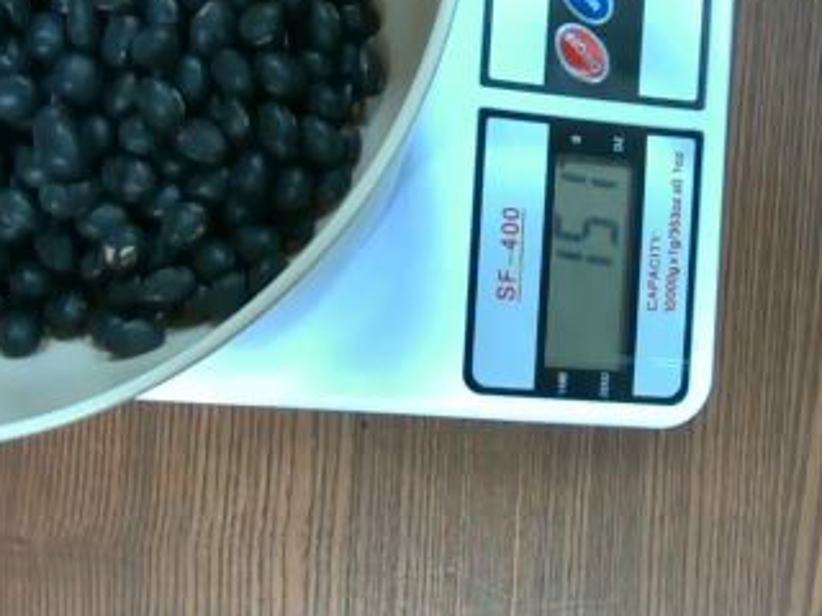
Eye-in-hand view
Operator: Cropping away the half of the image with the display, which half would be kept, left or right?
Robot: left
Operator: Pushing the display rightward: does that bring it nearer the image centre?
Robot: no
